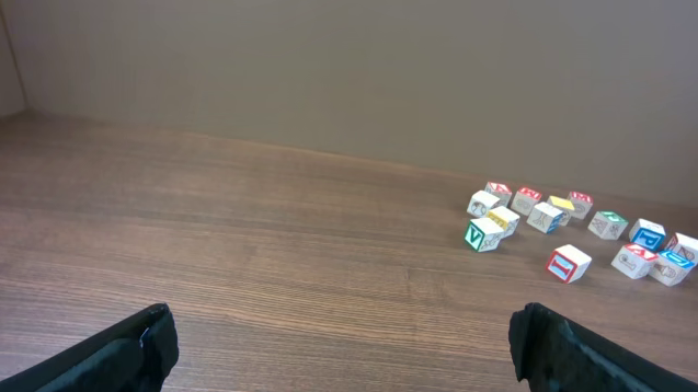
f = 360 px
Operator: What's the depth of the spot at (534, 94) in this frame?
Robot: Maybe 22.5 inches.
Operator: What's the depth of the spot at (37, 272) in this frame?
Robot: Maybe 12.1 inches.
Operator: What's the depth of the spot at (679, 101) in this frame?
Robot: Maybe 22.4 inches.
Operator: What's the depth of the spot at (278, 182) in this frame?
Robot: Maybe 20.2 inches.
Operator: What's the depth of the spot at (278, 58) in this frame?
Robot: Maybe 21.9 inches.
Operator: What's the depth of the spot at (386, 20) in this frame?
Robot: Maybe 20.6 inches.
